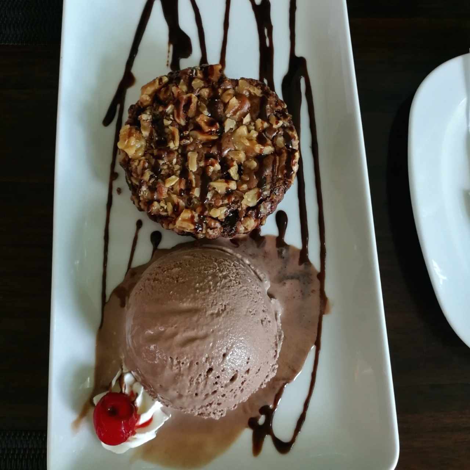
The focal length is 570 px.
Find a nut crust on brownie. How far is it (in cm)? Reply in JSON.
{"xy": [208, 152], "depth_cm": 22.8}
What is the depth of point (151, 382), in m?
0.22
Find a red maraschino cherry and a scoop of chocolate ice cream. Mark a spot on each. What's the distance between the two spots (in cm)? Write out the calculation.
Red maraschino cherry: at (114, 418), depth ≈ 21.8 cm
Scoop of chocolate ice cream: at (202, 330), depth ≈ 21.5 cm
Offset across the image ≈ 4.8 cm
Depth offset = 21.8 − 21.5 = 0.3 cm
Straight-line distance = √(offset across the image² + depth offset²) = √(4.8² + 0.3²) = 4.8 cm
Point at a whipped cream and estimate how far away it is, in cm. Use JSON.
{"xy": [143, 409], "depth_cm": 23.0}
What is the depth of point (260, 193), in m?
0.23
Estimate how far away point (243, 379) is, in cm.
22.2
